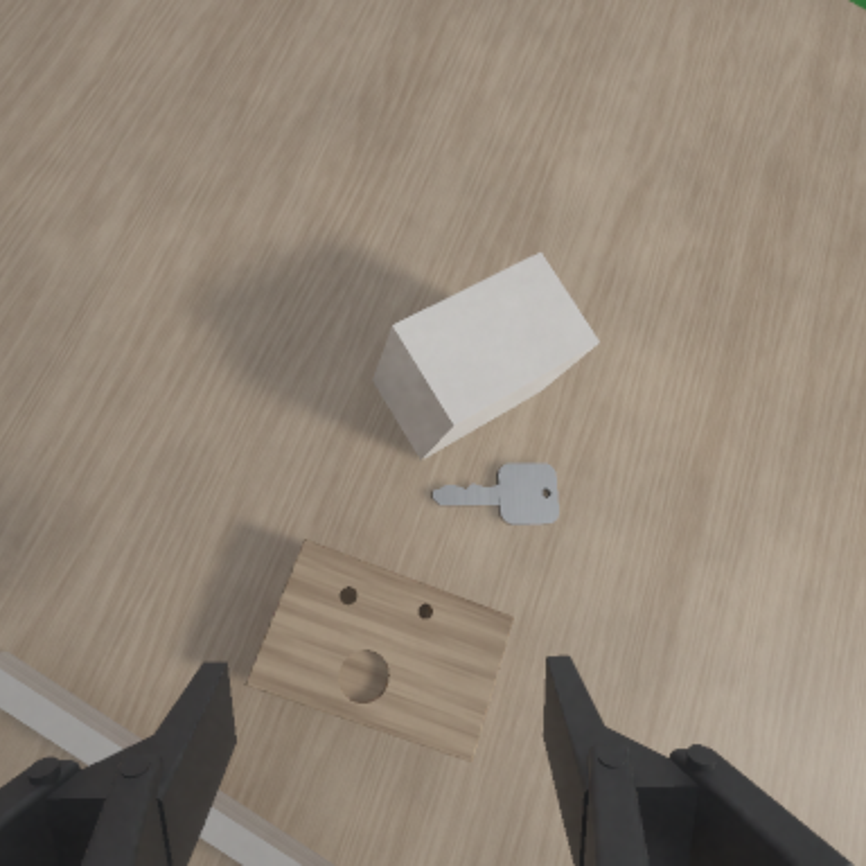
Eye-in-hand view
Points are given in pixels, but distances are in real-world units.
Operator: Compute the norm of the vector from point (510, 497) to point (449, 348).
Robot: 7.6 cm
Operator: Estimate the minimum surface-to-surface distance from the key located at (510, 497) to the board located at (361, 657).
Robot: 3.2 cm
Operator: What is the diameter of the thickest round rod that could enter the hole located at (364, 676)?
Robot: 1.7 cm
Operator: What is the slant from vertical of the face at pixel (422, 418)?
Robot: 0°
